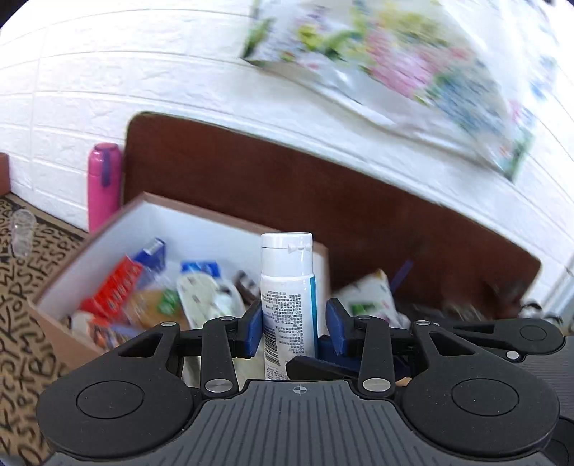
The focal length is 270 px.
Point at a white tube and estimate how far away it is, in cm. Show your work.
Location: (288, 287)
Endpoints: (261, 307), (316, 304)
Apparent span = √((316 - 261)² + (307 - 304)²) = 55 px
Real span ≈ 2.8 cm
Depth = focal length × real span / apparent span = 270 × 2.8 / 55 = 13.7 cm
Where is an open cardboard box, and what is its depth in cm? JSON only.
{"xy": [118, 229], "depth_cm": 32.3}
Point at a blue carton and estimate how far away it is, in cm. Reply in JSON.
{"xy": [153, 253], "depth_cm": 37.1}
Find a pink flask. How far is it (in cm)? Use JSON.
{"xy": [104, 186], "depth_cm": 33.6}
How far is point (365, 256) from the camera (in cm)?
42.7
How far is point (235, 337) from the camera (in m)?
0.097
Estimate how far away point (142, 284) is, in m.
0.317
